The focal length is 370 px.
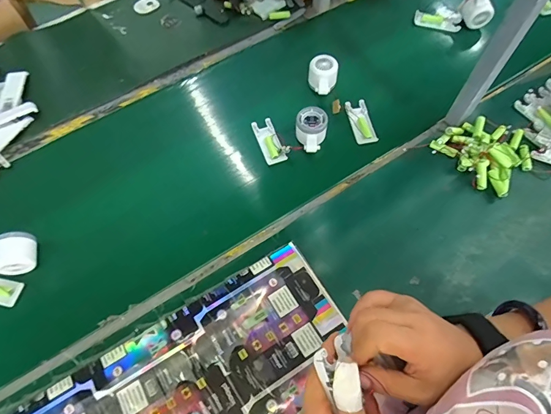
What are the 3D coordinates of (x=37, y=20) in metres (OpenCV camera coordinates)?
(-0.719, -0.564, 1.112)

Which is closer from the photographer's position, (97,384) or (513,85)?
(97,384)

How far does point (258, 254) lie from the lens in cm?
62.1

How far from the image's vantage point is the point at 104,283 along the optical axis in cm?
82.1

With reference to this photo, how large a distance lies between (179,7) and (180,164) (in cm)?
42.5

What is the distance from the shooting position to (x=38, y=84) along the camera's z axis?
0.809m

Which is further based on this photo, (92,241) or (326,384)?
(92,241)

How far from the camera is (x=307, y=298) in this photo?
586 mm

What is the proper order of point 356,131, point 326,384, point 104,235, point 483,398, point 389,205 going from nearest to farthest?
1. point 483,398
2. point 326,384
3. point 389,205
4. point 356,131
5. point 104,235

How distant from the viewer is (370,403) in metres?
0.323

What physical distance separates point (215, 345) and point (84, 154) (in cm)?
51.0

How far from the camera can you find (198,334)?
0.563 m

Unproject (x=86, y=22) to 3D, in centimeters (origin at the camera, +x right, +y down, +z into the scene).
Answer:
(-46.7, -45.5, 91.0)

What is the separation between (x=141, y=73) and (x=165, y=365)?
642mm

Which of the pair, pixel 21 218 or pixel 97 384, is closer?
pixel 97 384

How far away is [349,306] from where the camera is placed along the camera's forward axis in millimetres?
581

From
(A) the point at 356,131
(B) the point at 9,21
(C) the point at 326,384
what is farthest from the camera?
(B) the point at 9,21

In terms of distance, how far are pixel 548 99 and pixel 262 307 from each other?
0.664 meters

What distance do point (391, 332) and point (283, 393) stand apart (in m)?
0.295

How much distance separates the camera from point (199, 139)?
2.707 feet

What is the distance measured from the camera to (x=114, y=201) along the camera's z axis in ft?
2.692

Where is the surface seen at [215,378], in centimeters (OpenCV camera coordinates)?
(-8.8, 25.1, 53.9)

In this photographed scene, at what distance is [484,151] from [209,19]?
694mm
